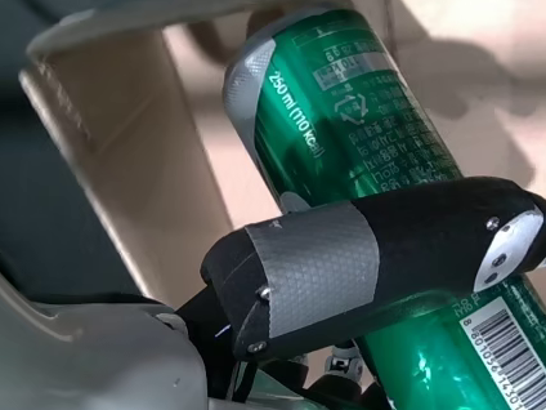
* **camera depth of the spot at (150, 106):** 10 inches.
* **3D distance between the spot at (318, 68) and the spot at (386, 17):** 4 inches.
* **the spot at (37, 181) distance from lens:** 13 inches.
